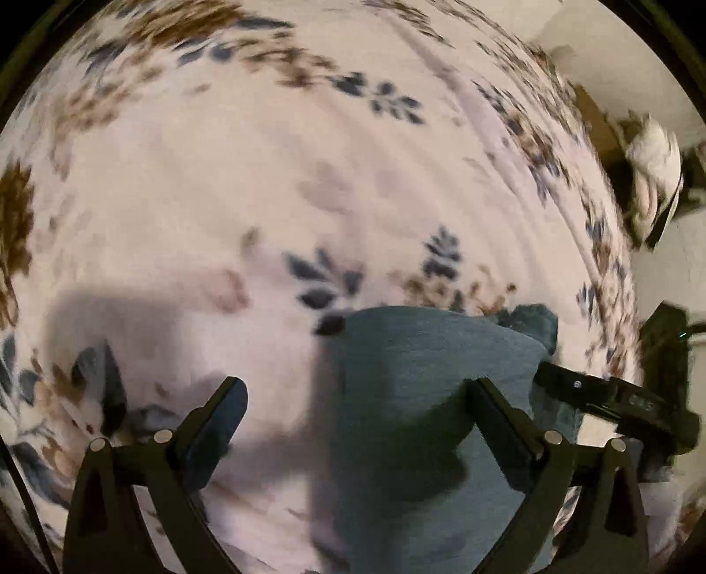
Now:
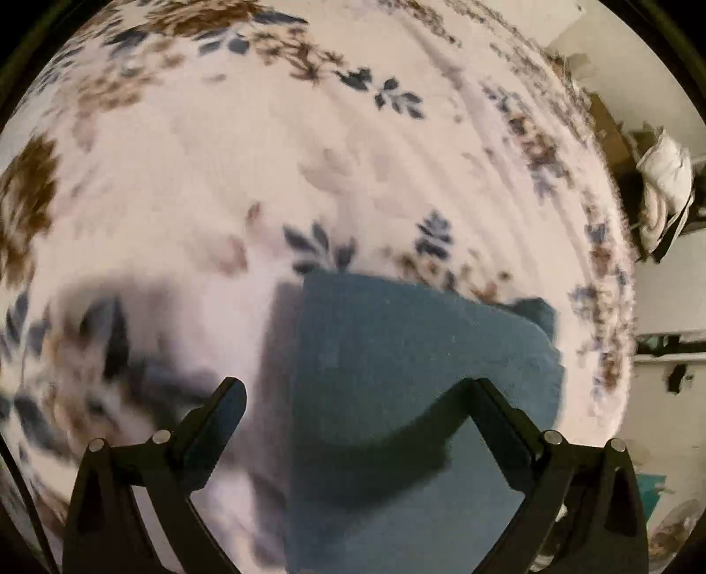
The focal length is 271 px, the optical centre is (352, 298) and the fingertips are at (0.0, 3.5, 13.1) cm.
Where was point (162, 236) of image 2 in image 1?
[150, 272]
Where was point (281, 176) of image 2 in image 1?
[277, 196]
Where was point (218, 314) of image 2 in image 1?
[221, 356]
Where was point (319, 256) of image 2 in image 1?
[325, 285]
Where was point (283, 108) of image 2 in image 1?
[273, 119]
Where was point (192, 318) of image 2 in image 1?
[193, 362]
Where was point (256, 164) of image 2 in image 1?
[248, 184]
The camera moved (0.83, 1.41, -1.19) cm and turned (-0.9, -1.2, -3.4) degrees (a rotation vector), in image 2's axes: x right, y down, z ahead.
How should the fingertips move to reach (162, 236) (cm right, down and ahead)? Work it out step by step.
In image 1: (150, 272)
Lens distortion: too large to triangulate
Estimated depth ≈ 12.4 cm
Right of the camera ≈ -10.9 cm
Down from the camera ≈ -3.5 cm
From the fingertips = (right, down, depth) - fingertips = (-10.9, -3.5, 12.4) - (0.0, 3.5, 13.1) = (-10.9, -7.0, -0.7) cm
Would the fingertips close on that exact spot? no
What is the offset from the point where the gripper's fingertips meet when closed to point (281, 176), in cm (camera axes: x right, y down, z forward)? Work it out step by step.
In image 1: (277, 196)
Lens distortion: too large to triangulate
Estimated depth ≈ 15.2 cm
Right of the camera ≈ -4.4 cm
Down from the camera ≈ -7.5 cm
From the fingertips = (right, down, depth) - fingertips = (-4.4, -7.5, 15.2) - (0.0, 3.5, 13.1) = (-4.4, -11.0, 2.1) cm
Would the fingertips close on that exact spot? no
